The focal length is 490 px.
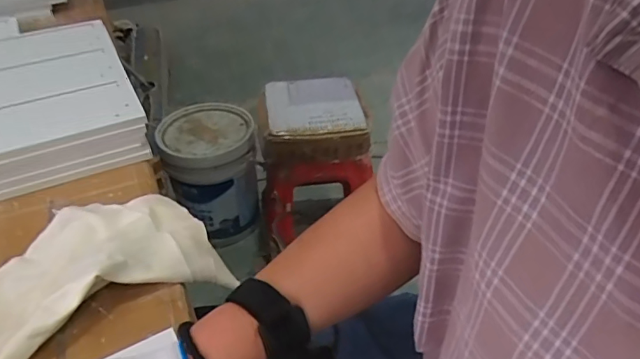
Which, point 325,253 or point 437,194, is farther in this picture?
point 325,253

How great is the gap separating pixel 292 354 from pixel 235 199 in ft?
4.315

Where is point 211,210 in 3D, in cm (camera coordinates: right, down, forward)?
(-36.2, 10.3, 163.4)

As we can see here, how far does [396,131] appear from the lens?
1.101 feet

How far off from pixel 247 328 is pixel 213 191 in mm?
1297

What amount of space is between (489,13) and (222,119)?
4.941 ft

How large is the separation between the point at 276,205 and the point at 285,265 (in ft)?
3.365

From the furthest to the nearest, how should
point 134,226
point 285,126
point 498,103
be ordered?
point 285,126 > point 134,226 > point 498,103

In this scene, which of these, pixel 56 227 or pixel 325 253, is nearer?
pixel 325 253

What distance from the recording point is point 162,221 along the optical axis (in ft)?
1.783

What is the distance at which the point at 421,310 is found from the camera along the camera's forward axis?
1.143 ft

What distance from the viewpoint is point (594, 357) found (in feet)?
0.688

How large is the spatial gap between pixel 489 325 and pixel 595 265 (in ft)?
0.229

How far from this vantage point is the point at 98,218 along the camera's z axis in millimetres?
542

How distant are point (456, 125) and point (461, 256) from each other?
0.310 feet

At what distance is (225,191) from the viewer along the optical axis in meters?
1.618

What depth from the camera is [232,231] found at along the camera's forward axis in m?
1.720

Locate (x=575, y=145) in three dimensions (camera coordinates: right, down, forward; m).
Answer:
(0.106, -0.014, 0.203)

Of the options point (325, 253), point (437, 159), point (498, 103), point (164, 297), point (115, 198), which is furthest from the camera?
point (115, 198)

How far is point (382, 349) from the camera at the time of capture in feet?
1.628

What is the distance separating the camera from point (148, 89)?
2.677 m

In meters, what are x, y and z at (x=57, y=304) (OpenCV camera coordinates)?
(-0.228, 0.109, 0.427)
